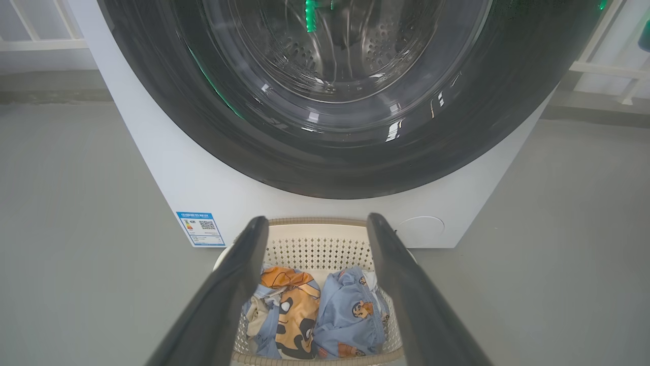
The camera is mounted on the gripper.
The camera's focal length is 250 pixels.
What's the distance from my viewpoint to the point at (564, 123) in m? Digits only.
1.132

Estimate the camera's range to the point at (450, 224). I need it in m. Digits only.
0.500

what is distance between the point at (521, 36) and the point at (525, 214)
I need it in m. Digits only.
0.608

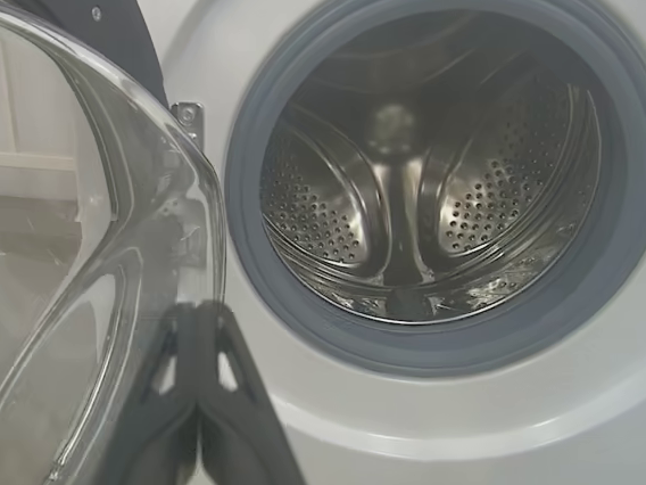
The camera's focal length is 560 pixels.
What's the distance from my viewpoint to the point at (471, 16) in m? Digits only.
0.419

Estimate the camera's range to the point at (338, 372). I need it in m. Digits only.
0.523

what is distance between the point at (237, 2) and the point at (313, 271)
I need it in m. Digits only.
0.234

